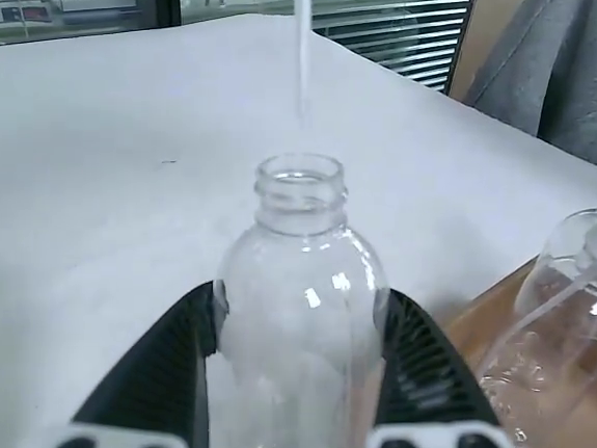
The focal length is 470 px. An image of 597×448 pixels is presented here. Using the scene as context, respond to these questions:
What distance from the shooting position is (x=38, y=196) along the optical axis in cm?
32.9

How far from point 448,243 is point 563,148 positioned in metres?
0.239

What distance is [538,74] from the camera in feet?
1.543

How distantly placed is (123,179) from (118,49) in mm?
268

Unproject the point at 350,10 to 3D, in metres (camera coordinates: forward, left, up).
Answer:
(0.899, -0.099, 0.405)

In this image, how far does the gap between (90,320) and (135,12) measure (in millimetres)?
521

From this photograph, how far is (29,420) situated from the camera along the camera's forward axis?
0.210 meters

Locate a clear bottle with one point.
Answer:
(301, 293)

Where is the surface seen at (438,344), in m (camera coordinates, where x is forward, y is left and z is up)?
(0.104, -0.031, -0.027)

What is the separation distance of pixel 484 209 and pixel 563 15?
215 mm

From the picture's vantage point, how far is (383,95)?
1.745 feet

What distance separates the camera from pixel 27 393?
0.220 meters

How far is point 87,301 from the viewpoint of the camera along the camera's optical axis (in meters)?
0.263

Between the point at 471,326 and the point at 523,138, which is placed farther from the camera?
the point at 523,138

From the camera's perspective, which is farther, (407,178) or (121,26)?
(121,26)

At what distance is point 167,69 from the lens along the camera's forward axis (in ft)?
1.708

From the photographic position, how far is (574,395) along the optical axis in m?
0.243

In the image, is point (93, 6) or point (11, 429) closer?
point (11, 429)
